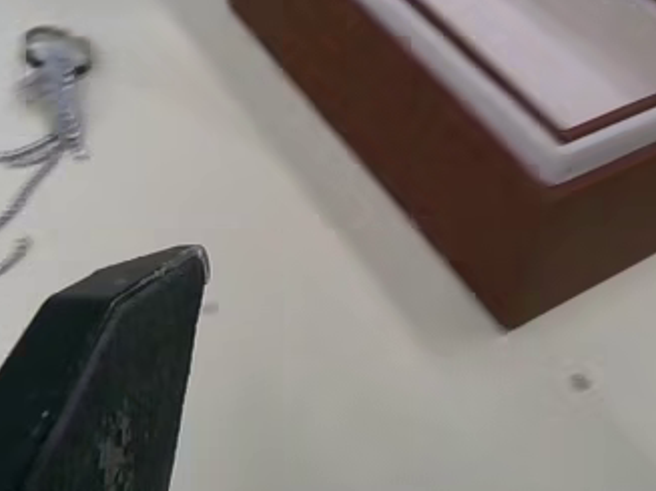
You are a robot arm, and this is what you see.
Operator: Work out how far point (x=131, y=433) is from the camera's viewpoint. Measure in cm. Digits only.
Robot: 7.9
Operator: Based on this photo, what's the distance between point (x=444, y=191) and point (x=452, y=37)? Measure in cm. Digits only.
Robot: 4.0
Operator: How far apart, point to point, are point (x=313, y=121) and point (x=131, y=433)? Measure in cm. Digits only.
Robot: 19.1
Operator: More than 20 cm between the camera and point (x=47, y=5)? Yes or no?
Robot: yes
